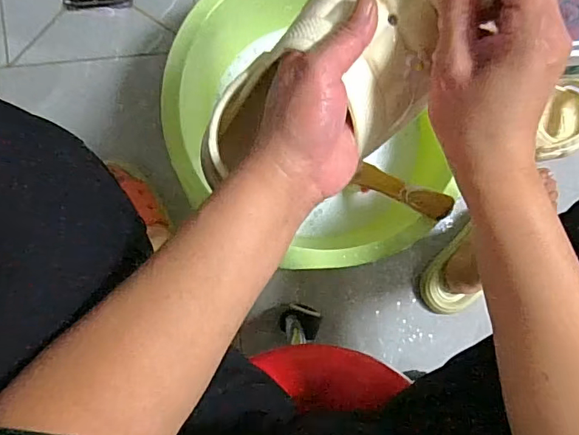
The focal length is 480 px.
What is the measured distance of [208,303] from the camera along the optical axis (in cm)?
27.3

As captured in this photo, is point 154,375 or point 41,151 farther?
point 41,151

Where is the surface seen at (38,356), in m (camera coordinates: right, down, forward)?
(-0.136, 0.076, 0.269)

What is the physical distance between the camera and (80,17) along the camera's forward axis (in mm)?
732

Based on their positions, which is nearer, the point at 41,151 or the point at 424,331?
the point at 41,151

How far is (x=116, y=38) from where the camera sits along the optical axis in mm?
726

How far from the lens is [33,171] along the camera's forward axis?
1.128 ft

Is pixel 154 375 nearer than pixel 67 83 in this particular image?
Yes

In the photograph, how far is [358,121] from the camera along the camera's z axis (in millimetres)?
308

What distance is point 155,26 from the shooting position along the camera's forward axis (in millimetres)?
740

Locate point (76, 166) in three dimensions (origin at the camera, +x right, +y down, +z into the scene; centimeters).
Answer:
(-15.7, -3.8, 36.8)

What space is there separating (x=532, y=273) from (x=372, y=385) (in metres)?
0.295

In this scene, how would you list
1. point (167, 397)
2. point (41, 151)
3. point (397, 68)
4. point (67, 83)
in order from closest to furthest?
1. point (167, 397)
2. point (397, 68)
3. point (41, 151)
4. point (67, 83)

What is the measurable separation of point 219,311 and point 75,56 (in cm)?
59.2

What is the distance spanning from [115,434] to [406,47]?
0.278 metres

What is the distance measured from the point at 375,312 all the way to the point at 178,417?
0.480 meters

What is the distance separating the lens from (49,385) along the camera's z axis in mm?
252

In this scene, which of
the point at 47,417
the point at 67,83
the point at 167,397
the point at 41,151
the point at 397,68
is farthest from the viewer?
the point at 67,83

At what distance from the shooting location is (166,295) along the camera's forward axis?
26.9 cm

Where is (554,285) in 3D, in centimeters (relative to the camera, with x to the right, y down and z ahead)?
(14.8, 3.8, 25.7)

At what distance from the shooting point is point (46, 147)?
0.349m

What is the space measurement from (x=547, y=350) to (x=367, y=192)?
416 mm

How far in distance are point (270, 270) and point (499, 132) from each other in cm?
15.6
